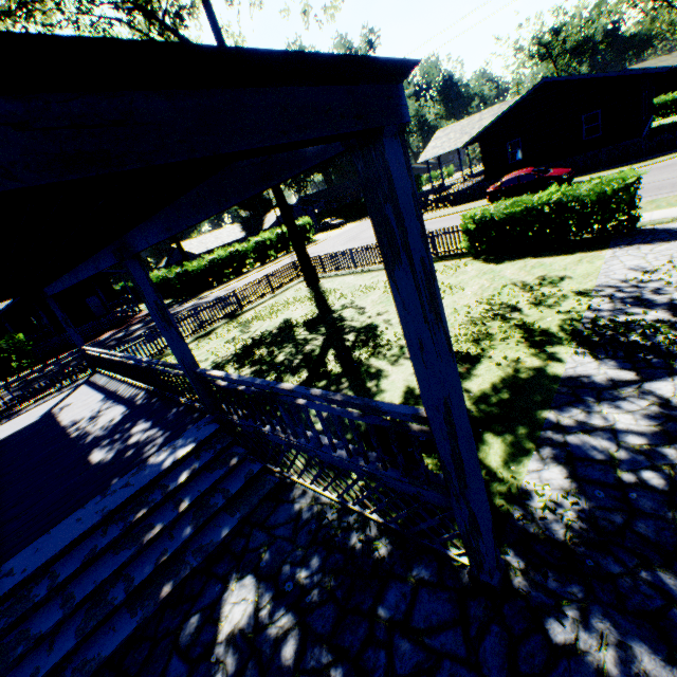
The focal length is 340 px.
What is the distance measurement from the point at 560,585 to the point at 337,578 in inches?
91.2

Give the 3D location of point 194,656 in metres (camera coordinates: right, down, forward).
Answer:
(-1.61, 3.53, 3.76)

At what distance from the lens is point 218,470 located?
18.1 ft

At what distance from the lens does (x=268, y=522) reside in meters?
5.12

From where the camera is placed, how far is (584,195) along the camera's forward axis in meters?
10.7

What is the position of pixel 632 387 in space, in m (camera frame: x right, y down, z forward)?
(4.46, 0.75, 5.14)

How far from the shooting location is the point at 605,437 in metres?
4.53

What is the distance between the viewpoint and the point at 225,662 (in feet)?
11.8

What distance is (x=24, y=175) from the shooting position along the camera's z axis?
0.81 m

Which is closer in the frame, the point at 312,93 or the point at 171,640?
the point at 312,93

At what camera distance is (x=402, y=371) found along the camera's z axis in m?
7.77

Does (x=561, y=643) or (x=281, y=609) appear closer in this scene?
(x=561, y=643)

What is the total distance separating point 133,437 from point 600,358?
9.02 metres

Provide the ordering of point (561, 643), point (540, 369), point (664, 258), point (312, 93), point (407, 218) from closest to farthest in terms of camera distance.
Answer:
point (312, 93)
point (407, 218)
point (561, 643)
point (540, 369)
point (664, 258)

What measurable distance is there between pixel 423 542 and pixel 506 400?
2936 mm

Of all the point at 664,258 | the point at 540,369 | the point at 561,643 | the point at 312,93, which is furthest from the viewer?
the point at 664,258

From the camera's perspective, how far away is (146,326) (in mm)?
26391

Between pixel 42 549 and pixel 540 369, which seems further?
pixel 540 369

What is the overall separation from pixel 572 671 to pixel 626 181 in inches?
485

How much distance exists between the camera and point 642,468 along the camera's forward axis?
158 inches

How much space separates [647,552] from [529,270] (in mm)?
9180

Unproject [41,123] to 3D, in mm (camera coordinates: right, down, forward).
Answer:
(-725, -526, 827)

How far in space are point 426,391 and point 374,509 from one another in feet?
8.28
